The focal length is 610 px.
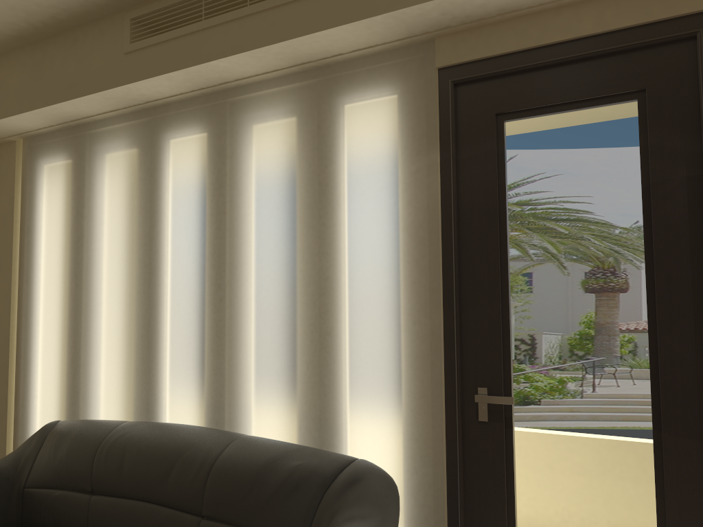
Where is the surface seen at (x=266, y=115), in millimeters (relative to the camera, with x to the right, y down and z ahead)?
(-418, -723, 2977)

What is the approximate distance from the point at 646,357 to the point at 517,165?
0.86 m

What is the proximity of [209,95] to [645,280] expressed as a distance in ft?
7.41

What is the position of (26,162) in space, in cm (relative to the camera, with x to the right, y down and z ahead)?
(-210, -65, 392)

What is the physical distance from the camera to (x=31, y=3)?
3.05 meters

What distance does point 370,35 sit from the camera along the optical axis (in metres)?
2.54

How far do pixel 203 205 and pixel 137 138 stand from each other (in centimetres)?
65

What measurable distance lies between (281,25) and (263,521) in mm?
2026

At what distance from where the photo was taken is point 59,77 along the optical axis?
3.35 m

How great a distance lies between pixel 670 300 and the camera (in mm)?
2103

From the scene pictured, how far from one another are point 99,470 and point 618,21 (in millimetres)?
2861

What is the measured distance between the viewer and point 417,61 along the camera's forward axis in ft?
8.50

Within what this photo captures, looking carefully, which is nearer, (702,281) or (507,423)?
(702,281)

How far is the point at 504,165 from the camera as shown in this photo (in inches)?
95.9

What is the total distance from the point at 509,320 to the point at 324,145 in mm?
1142

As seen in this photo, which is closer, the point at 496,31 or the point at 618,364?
the point at 618,364

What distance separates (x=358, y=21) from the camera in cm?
242

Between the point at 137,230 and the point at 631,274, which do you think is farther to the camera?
the point at 137,230

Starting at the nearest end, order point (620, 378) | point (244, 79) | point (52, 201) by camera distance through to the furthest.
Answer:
point (620, 378), point (244, 79), point (52, 201)

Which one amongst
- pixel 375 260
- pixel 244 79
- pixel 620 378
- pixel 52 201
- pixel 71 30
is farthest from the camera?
pixel 52 201

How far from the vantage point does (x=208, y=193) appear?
123 inches

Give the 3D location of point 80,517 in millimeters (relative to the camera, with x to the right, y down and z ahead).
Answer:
(-1240, 1165, 2788)

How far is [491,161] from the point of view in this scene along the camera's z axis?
2.45 metres
